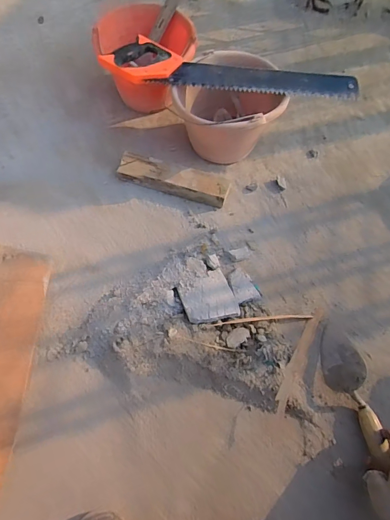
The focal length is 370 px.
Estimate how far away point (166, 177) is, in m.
0.848
